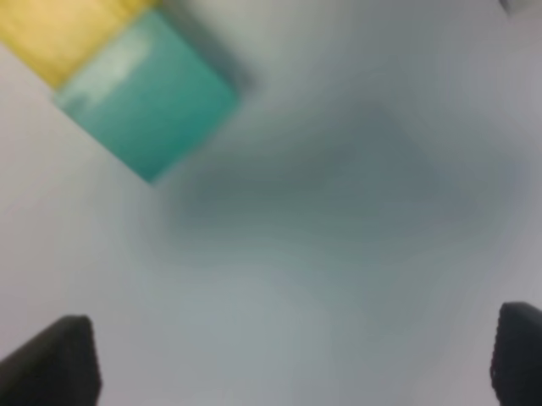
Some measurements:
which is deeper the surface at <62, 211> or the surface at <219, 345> surface at <219, 345>
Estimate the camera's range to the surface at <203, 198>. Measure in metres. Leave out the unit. 0.218
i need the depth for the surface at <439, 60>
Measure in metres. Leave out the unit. 0.211
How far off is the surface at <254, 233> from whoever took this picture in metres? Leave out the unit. 0.227
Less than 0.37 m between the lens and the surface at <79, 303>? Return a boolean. true
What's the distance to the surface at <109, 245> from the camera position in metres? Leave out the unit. 0.219
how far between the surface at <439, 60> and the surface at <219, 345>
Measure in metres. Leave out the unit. 0.161
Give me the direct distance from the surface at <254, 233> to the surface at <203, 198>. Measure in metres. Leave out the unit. 0.028
